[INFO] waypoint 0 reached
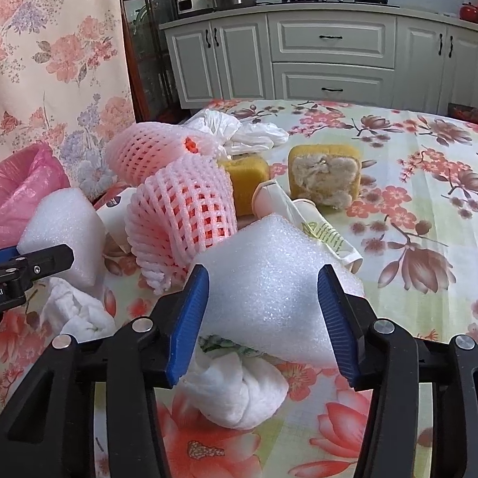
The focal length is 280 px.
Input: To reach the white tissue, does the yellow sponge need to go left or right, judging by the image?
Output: left
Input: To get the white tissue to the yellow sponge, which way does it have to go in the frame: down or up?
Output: up
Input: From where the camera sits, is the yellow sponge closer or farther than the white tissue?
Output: farther
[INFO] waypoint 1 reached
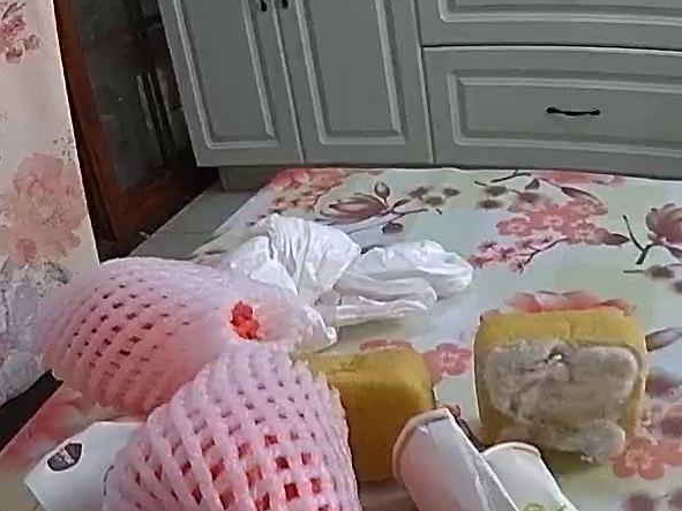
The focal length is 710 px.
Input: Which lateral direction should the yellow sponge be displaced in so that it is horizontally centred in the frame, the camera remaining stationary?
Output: left
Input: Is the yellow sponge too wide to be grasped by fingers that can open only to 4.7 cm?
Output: yep
